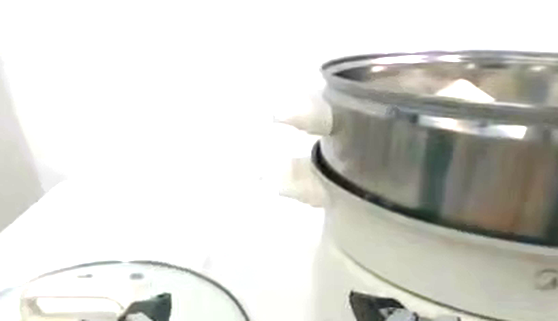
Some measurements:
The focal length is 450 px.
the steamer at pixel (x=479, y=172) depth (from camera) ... 25.3 cm
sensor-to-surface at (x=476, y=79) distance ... 47.1 cm
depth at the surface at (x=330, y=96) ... 33.2 cm
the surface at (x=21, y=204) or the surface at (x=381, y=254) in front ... The surface at (x=381, y=254)
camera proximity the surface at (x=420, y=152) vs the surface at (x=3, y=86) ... The surface at (x=420, y=152)
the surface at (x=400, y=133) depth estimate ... 27.6 cm
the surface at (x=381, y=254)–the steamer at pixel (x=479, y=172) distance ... 8.5 cm
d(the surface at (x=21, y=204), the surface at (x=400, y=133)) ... 73.2 cm
